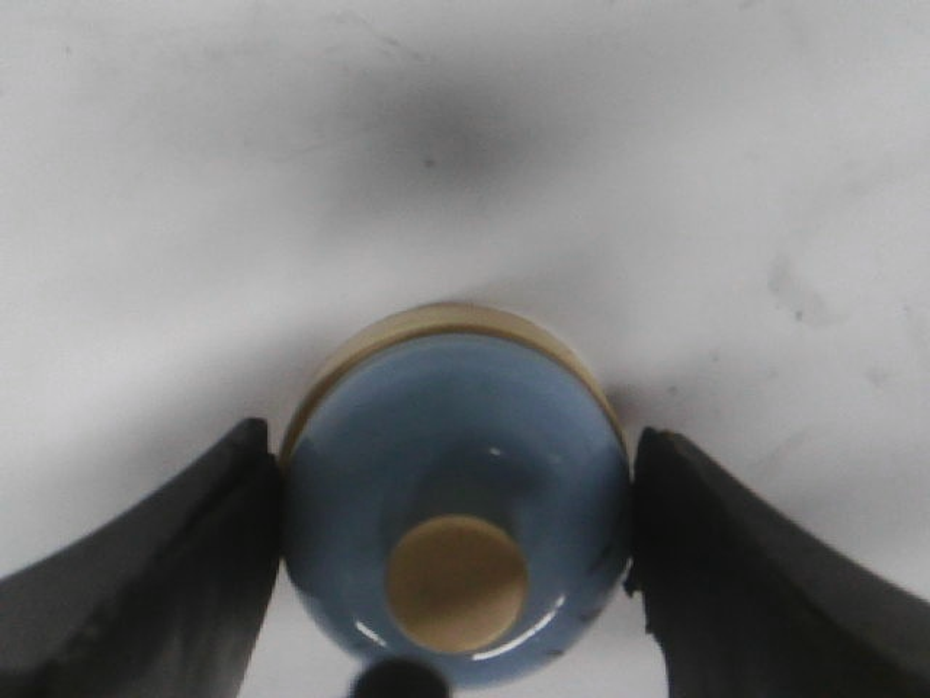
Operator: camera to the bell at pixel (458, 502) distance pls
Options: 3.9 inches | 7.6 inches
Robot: 3.9 inches
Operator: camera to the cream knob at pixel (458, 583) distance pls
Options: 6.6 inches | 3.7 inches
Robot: 3.7 inches
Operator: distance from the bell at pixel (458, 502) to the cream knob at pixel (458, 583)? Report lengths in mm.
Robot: 10 millimetres
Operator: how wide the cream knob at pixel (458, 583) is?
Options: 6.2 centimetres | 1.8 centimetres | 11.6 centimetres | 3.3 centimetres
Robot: 1.8 centimetres
